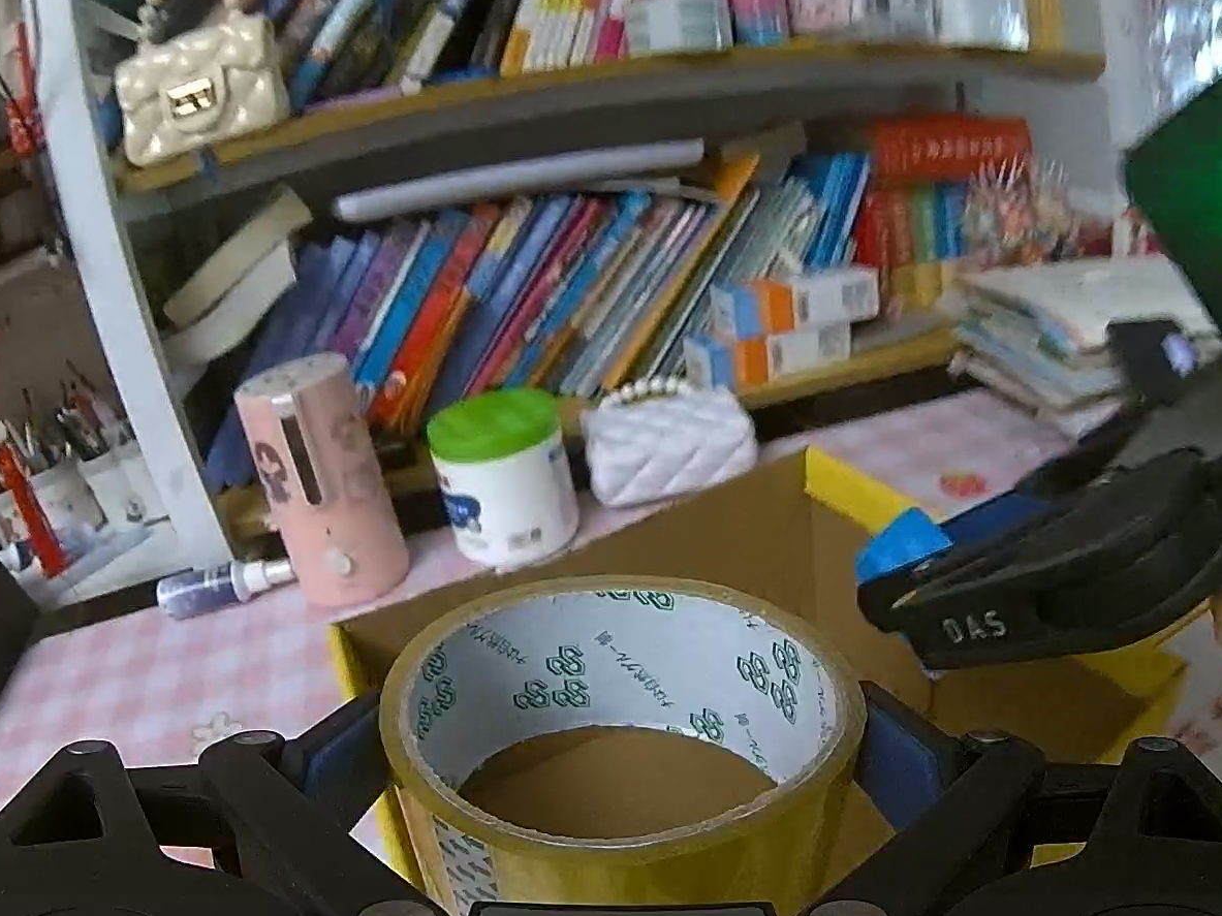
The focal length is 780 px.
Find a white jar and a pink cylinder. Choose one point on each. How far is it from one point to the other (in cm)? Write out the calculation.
White jar: at (499, 450), depth ~ 49.7 cm
Pink cylinder: at (304, 427), depth ~ 45.6 cm
Offset in the image plane ~ 12.1 cm
Depth offset = 49.7 - 45.6 = 4.1 cm
Distance = sqrt(offset in the image plane**2 + depth offset**2) = sqrt(12.1**2 + 4.1**2) = 12.8 cm
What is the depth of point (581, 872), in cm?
9.2
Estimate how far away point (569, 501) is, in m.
0.543
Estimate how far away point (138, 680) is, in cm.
47.3
